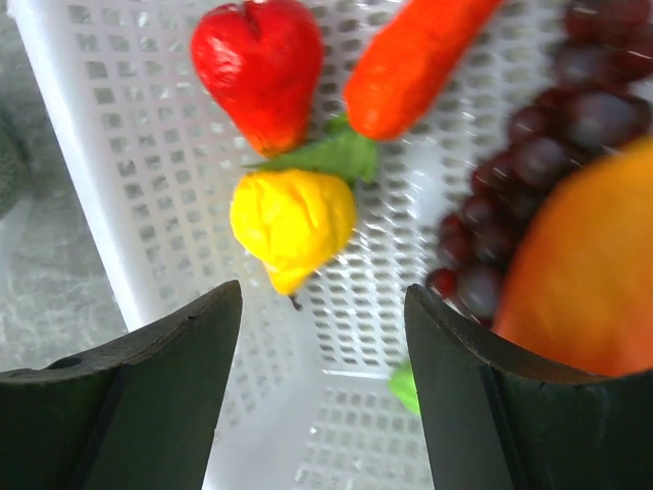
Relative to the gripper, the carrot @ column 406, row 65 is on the right.
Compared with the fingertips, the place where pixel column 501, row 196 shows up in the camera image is higher.
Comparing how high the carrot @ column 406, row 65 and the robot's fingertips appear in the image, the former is higher.
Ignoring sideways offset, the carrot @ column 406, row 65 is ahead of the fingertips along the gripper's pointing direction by 9 centimeters.
